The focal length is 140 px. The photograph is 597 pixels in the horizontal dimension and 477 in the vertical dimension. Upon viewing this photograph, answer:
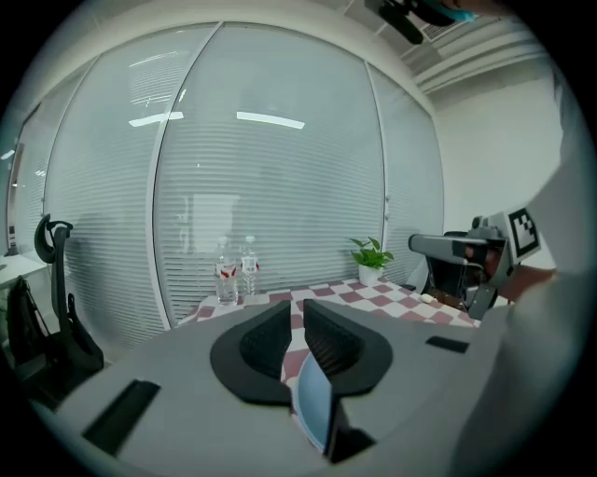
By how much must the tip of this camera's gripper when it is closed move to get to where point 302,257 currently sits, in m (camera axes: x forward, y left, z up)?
(0.496, -0.015, -0.045)

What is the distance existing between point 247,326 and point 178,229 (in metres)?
0.55

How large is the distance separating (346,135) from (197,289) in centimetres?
98.1

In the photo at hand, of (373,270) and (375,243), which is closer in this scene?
(373,270)

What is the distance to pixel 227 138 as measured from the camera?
442 millimetres

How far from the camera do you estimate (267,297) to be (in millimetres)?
493

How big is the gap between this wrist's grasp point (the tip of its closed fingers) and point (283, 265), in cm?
47.9

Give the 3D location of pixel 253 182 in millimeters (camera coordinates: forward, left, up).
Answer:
(503, 168, 203)

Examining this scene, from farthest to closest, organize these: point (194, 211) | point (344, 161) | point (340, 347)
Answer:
point (344, 161) > point (194, 211) > point (340, 347)

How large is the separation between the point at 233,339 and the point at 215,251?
1.686 ft

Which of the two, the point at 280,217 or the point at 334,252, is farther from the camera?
the point at 334,252

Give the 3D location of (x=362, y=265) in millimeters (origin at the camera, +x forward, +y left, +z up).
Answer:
(585, -290, -134)

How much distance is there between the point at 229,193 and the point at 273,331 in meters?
0.51

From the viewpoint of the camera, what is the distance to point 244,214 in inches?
20.08

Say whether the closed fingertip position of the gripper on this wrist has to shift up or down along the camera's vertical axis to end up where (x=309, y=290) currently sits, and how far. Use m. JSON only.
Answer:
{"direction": "down", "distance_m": 0.178}

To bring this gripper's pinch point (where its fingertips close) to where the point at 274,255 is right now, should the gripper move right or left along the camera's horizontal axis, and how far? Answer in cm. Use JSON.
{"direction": "left", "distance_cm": 10.0}

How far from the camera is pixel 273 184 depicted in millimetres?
530

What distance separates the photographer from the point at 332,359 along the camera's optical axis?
0.07m

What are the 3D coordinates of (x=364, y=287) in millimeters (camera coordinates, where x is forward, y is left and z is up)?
(573, -300, -235)

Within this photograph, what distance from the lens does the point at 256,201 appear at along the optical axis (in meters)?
0.52

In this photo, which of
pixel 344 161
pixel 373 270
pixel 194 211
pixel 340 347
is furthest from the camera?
pixel 344 161

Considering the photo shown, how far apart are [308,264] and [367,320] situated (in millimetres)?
552

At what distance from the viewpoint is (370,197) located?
0.70m

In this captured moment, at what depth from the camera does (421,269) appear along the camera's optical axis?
3.314 ft

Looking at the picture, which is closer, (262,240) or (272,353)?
(272,353)

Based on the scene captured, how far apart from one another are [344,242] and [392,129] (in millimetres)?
870

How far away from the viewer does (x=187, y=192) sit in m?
0.43
